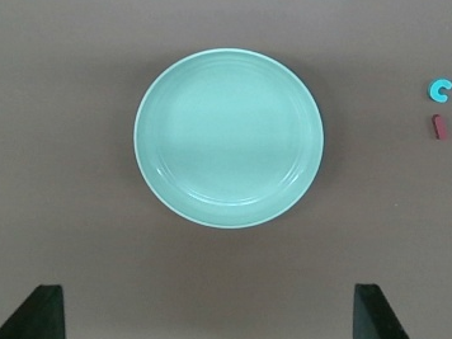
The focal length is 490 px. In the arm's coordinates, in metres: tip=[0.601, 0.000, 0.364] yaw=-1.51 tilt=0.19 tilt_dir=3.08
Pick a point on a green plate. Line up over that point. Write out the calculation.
Green plate: pixel (227, 135)
Going straight down, the gripper lands at: (238, 72)
Gap right in the picture ≈ -0.013 m
Gap up in the picture ≈ -0.068 m
Picture right, in the arm's axes = (cos(yaw), sin(yaw)) = (cos(-1.51), sin(-1.51)) = (0.061, -0.998)
Picture up, in the arm's axes = (-sin(yaw), cos(yaw)) = (0.998, 0.061)
Move = gap right × picture right + gap up × picture up = -0.013 × (0.061, -0.998) + (-0.068) × (0.998, 0.061) = (-0.069, 0.009) m
New position = tip + move = (0.601, 0.000) + (-0.069, 0.009) = (0.532, 0.009) m
Distance to move = √((-0.069)² + 0.009²) = 0.070 m
Lined up before moving (within 0.02 m)? 0.070 ≥ 0.02, so no
